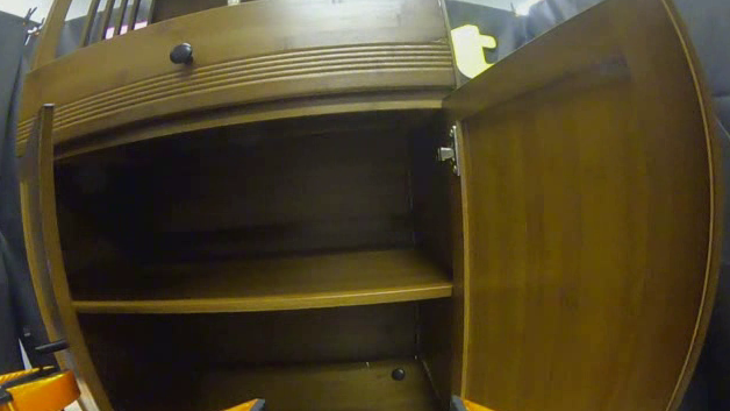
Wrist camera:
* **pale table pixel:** no pale table in view
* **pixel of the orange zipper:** no orange zipper in this image
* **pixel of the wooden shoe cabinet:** 265,73
